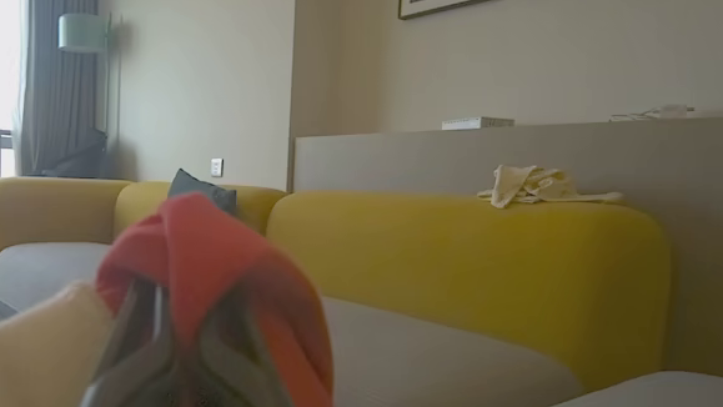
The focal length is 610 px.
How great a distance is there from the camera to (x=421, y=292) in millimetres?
1646

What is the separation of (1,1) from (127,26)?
789 mm

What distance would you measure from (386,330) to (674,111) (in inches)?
40.22

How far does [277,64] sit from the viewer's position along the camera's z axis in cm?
258.3

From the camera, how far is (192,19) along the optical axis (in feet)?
9.877

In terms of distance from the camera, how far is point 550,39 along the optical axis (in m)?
2.117

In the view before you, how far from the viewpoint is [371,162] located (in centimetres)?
212.8

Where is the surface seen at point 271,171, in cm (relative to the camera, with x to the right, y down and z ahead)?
(-37.3, -13.3, 256.8)

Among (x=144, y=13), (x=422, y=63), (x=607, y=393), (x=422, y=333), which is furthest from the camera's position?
(x=144, y=13)

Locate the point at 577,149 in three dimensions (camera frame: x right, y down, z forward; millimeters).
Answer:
(525, -137, 1716)

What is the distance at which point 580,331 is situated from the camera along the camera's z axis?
1398 mm

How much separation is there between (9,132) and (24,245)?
1183mm

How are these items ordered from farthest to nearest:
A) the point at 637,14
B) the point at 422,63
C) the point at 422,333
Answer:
the point at 422,63 → the point at 637,14 → the point at 422,333

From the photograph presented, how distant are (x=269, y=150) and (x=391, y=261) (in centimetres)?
104.6

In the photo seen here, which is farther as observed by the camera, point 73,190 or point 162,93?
point 162,93

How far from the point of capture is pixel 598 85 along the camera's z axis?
2008 millimetres

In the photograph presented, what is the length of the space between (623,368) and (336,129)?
155.8 cm

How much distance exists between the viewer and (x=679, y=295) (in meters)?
1.559

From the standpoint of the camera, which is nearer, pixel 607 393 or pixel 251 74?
pixel 607 393

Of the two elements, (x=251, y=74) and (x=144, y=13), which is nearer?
(x=251, y=74)

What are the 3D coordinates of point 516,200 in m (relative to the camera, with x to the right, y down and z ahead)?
(0.357, -0.008, 1.609)

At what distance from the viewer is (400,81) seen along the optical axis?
2.501 meters

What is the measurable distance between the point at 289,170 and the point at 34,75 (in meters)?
1.960
